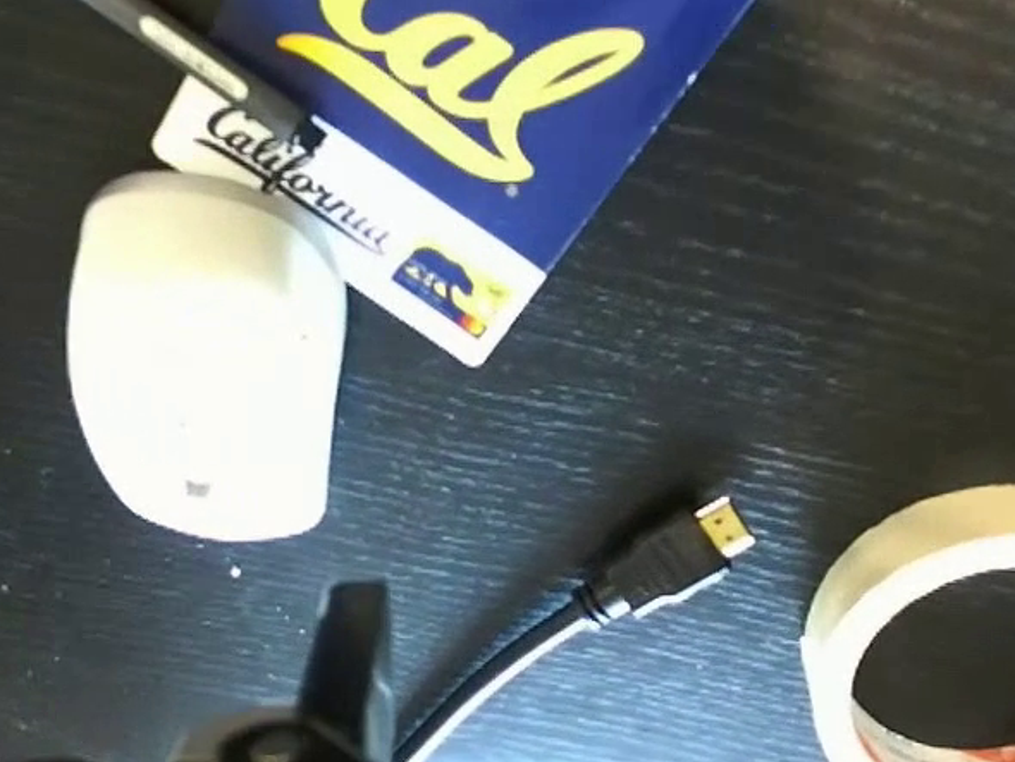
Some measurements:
open gripper how much for the smooth white computer mouse at (209, 301), in centimetres? Return JSON.
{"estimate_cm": 6.2}
